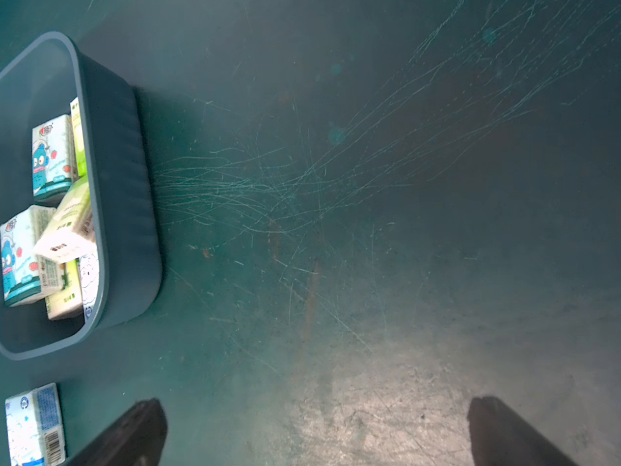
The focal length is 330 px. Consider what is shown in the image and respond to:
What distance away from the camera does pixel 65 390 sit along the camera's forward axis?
34.4 cm

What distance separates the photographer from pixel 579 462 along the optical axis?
172 millimetres

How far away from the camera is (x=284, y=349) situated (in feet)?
0.798

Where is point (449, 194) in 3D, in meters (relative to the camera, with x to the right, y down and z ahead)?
(0.087, -0.022, 0.207)

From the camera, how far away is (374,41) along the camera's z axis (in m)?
0.234

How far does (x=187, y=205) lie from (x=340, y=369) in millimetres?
183

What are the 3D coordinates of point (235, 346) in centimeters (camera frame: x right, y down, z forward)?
(-5.9, 8.4, 26.1)

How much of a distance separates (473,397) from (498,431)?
129mm

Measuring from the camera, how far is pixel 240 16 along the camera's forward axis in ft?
0.932

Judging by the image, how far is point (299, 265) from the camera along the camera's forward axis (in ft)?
0.803

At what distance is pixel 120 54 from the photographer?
0.345 meters

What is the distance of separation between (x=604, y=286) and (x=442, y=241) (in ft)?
0.269

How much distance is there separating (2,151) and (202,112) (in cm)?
22.4

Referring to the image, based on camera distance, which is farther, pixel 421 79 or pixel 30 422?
pixel 30 422

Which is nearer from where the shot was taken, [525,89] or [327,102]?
[525,89]

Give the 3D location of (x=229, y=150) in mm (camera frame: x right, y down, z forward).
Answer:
(-68, -65, 279)

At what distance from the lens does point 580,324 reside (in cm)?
17.7

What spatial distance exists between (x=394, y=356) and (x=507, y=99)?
6.37 inches

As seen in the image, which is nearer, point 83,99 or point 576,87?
point 576,87

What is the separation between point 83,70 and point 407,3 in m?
0.254

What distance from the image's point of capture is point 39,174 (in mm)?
339

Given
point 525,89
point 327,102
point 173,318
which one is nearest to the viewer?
point 525,89

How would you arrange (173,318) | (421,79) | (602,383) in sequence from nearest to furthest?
(602,383) < (421,79) < (173,318)
